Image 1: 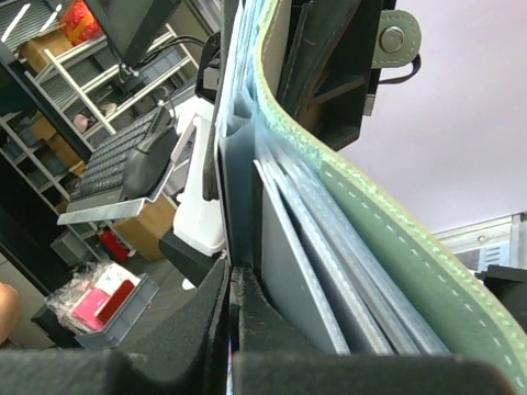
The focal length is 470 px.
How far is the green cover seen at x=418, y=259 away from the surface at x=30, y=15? About 5.0 m.
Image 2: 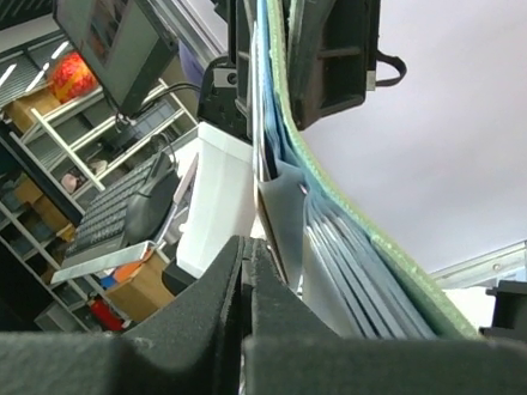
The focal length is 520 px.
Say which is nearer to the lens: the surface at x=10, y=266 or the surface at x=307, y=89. The surface at x=307, y=89.
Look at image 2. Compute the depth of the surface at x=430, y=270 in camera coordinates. About 0.8 m.
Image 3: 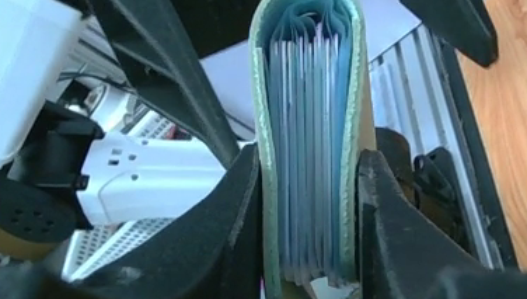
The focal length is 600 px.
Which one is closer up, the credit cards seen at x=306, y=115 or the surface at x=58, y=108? The credit cards seen at x=306, y=115.
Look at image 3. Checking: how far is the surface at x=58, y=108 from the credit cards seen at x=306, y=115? About 0.4 m.
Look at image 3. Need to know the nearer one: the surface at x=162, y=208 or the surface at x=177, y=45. The surface at x=177, y=45.
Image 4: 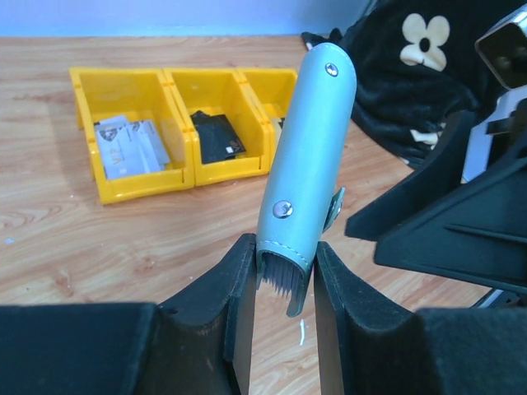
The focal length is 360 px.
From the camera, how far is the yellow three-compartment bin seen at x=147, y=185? About 0.5 m.
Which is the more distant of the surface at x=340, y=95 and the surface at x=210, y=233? The surface at x=210, y=233.
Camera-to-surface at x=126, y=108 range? About 0.5 m.
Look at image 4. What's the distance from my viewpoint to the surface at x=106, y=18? About 0.6 m.
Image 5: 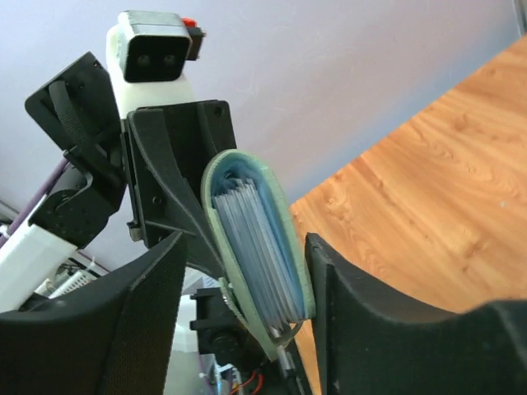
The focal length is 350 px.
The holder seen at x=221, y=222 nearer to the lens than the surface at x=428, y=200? Yes.
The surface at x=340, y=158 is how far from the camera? About 0.8 m.
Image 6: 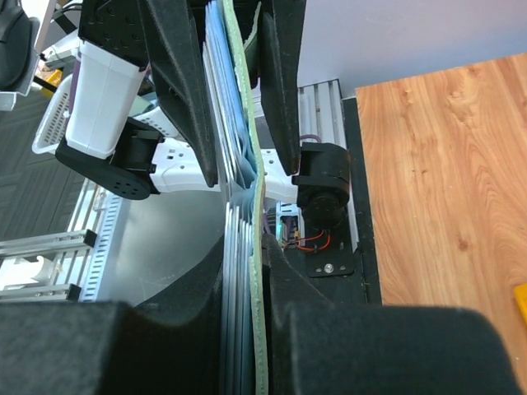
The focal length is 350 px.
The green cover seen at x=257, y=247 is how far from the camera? About 0.1 m.
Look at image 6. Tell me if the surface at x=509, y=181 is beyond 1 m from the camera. No.
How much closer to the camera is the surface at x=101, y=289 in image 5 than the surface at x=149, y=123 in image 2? 4.7 m.
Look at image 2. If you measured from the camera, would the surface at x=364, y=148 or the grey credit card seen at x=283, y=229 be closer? The grey credit card seen at x=283, y=229.
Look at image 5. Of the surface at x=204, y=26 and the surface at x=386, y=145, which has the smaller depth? The surface at x=204, y=26.
